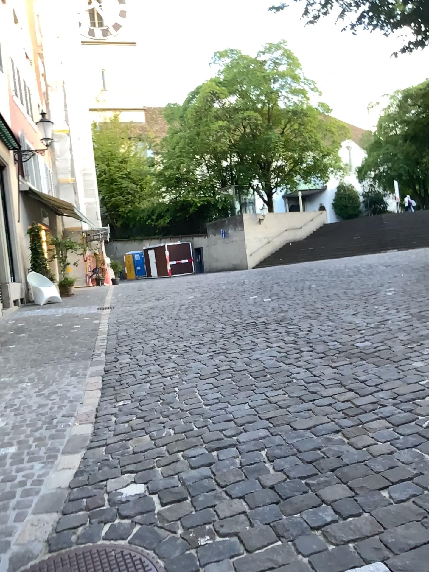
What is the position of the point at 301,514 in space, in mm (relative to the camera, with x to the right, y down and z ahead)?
(384, 1020, 2082)

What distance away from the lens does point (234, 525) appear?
6.83 feet

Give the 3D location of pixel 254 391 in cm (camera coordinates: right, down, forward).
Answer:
(33, 88, 377)

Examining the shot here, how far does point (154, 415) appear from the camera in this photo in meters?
3.54

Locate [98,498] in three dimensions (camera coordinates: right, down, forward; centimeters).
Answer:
(-60, 113, 248)

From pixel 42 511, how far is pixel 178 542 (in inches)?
32.5

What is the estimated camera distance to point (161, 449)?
9.64 ft

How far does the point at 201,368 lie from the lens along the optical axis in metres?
4.64

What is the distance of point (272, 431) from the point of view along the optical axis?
2.95 m

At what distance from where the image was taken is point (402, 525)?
194 cm

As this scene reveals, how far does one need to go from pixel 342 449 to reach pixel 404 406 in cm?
68

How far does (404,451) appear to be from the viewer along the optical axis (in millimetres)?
2514

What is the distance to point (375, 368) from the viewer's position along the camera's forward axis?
386 centimetres

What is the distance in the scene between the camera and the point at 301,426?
9.70 ft

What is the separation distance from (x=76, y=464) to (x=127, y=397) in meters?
1.17
